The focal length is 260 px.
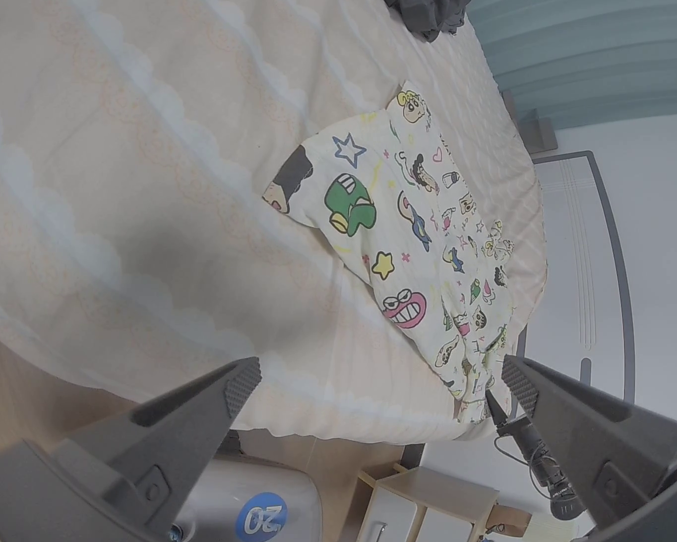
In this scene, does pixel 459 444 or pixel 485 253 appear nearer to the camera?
pixel 485 253

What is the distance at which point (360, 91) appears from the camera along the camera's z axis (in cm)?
21.3

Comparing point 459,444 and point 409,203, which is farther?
point 459,444

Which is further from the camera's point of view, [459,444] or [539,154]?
[539,154]

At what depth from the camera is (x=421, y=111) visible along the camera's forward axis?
26.0 cm

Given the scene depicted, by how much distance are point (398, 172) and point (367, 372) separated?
0.180 metres

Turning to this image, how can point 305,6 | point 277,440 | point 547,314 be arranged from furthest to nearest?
1. point 547,314
2. point 277,440
3. point 305,6

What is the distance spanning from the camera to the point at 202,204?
12.7 centimetres

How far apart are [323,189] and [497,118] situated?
1000mm

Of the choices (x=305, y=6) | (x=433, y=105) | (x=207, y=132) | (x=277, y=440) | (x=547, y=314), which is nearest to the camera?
(x=207, y=132)

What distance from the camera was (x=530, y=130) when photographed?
45.82 inches

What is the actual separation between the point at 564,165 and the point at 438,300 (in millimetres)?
1541

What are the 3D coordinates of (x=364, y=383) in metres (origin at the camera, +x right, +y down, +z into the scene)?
(0.021, 0.100, 0.222)

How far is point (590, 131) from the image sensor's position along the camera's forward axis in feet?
3.253

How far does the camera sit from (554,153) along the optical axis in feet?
3.636

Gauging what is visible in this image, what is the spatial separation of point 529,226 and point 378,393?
0.750 meters

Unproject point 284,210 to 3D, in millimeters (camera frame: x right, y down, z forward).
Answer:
(-35, -38, 161)

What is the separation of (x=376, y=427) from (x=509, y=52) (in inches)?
69.92

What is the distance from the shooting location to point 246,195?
14.5cm

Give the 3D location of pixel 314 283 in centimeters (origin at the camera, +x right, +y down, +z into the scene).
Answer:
(-1.7, 0.9, 18.0)

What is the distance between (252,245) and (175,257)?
4.4 centimetres

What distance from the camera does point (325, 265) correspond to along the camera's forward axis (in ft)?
0.612

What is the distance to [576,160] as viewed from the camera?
99.0 cm
